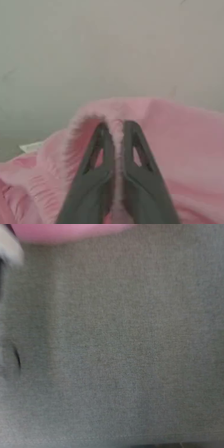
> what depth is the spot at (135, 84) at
36.4 cm
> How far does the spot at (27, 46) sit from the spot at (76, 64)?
5.8 cm
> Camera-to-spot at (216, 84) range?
37.4 cm
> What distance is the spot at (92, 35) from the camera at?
32.3 cm
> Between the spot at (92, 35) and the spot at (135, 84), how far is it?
8.3 cm
